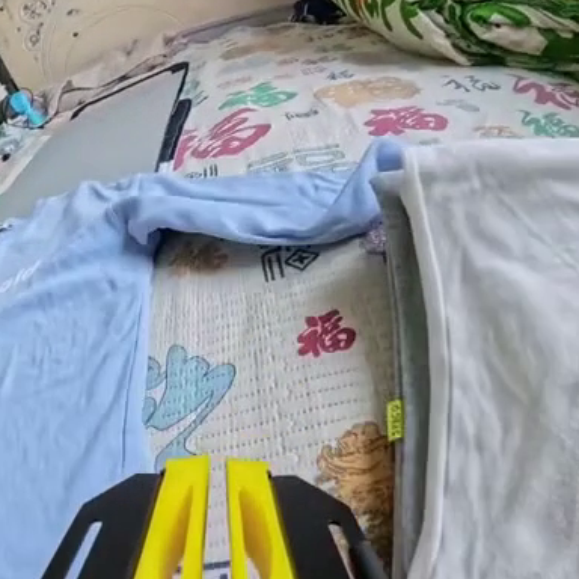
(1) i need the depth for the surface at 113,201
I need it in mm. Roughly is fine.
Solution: 1110
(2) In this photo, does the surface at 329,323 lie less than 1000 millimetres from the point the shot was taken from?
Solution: Yes
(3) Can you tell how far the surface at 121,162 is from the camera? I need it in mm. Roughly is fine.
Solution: 1353
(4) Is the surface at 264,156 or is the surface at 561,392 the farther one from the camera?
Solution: surface at 264,156
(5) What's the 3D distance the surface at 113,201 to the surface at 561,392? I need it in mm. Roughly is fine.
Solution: 1081
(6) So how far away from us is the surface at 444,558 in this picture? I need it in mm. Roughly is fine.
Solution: 294
